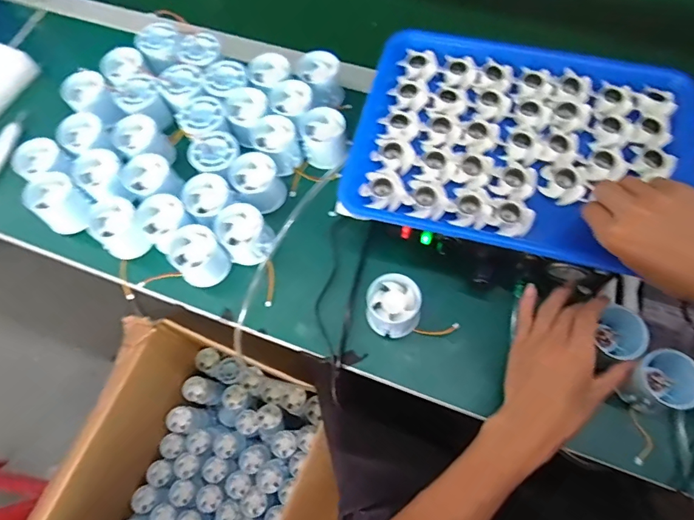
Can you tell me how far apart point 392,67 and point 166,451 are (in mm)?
913

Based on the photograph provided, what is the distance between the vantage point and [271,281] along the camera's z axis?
50.5 cm

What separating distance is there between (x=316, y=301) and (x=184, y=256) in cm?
15.1

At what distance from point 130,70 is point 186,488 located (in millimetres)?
821

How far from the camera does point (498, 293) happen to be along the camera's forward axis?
485mm

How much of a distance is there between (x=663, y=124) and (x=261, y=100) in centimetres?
45.2

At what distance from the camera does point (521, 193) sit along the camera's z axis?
437 mm

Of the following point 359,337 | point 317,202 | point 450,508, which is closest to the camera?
point 450,508

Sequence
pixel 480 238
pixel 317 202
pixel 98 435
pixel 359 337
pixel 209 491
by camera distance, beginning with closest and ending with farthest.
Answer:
pixel 480 238 → pixel 359 337 → pixel 317 202 → pixel 98 435 → pixel 209 491

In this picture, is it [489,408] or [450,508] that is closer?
[450,508]

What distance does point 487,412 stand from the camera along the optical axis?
440 mm

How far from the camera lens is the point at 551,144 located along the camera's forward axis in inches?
18.07

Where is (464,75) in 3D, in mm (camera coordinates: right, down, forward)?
(133, -209, 502)

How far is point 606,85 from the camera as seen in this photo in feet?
1.574

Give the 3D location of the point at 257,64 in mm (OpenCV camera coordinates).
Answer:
(-115, -252, 573)

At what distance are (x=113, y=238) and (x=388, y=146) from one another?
1.051 feet

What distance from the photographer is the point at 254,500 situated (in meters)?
0.889

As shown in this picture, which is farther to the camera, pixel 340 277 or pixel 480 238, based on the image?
pixel 340 277

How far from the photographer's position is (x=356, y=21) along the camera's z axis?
67.9cm

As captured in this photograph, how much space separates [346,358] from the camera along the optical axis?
0.467 meters

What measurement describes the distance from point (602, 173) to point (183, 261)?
17.37 inches

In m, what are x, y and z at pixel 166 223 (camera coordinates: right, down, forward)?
(-0.204, -0.041, 0.502)

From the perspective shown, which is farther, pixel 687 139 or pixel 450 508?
pixel 687 139
